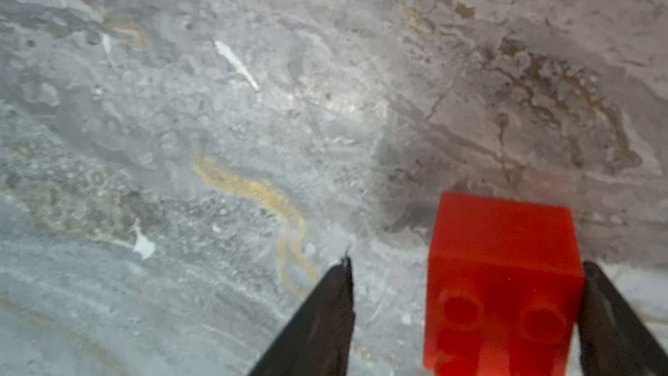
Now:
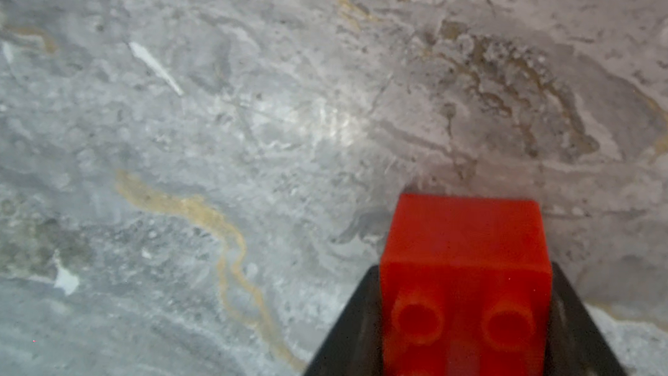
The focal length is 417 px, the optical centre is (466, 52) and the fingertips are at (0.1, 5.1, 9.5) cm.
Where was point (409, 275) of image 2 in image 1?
[453, 269]
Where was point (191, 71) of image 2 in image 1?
[268, 69]
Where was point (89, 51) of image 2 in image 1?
[178, 46]
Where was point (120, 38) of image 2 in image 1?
[206, 37]
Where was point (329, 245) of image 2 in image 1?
[382, 233]
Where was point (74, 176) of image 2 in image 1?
[157, 155]
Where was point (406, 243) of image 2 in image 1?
[452, 238]
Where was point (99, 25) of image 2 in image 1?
[189, 24]
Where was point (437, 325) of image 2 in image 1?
[478, 316]
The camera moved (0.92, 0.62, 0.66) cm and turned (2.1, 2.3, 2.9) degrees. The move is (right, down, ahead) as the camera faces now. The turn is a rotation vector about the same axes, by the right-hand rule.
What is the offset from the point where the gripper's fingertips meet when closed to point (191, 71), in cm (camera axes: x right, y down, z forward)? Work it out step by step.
In image 1: (268, 69)
Lens distortion: small
With the camera's turn undone = (268, 69) rotated by (-2.1, -2.3, -2.9) degrees = (248, 96)
Disparity in x = 248 - 191 = 57 px
Pixels from centre = 248 - 466 = -218 px
Depth = (focal length * move right - pixels from centre * move ahead) / disparity = (417 * 0.92 - (-218) * 0.66) / 57 = (383.64 - (-143.88)) / 57 = 527.52 / 57 = 9.3 cm
Right of the camera = (x - centre x) * depth / focal length = (191 - 466) * 9.3 / 417 = -6.1 cm
Down from the camera = (y - centre y) * depth / focal length = (71 - 52) * 9.3 / 417 = 0.4 cm
From the fingertips = (right, down, depth) - fingertips = (-6.1, 0.4, 9.3) - (0.1, 5.1, 9.5) = (-6.2, -4.7, -0.2) cm
Would the fingertips close on that exact spot? no
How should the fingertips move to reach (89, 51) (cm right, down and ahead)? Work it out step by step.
In image 1: (178, 46)
Lens distortion: small
With the camera's turn undone = (178, 46) rotated by (-2.1, -2.3, -2.9) degrees = (153, 77)
Disparity in x = 153 - 89 = 64 px
Pixels from centre = 153 - 466 = -313 px
Depth = (focal length * move right - pixels from centre * move ahead) / disparity = (417 * 0.92 - (-313) * 0.66) / 64 = (383.64 - (-206.58)) / 64 = 590.22 / 64 = 9.2 cm
Right of the camera = (x - centre x) * depth / focal length = (89 - 466) * 9.2 / 417 = -8.3 cm
Down from the camera = (y - centre y) * depth / focal length = (51 - 52) * 9.2 / 417 = 0.0 cm
From the fingertips = (right, down, depth) - fingertips = (-8.3, 0.0, 9.2) - (0.1, 5.1, 9.5) = (-8.4, -5.1, -0.3) cm
Would the fingertips close on that exact spot? no
